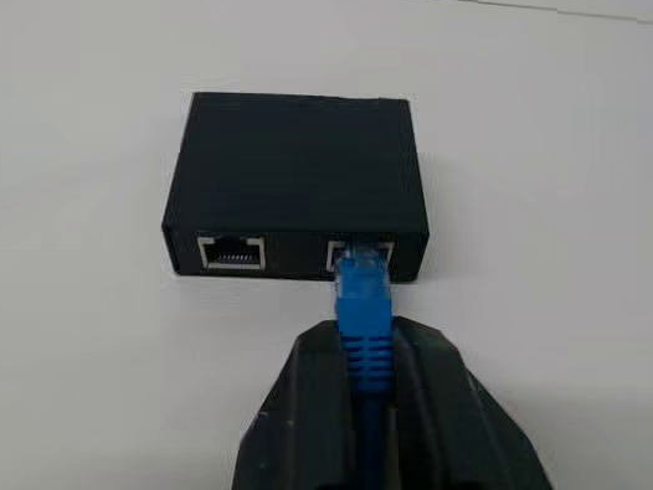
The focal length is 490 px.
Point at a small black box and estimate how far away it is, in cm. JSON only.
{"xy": [287, 179], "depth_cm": 11.2}
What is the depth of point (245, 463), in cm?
6.3
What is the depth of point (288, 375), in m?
0.072
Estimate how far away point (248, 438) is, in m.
0.066
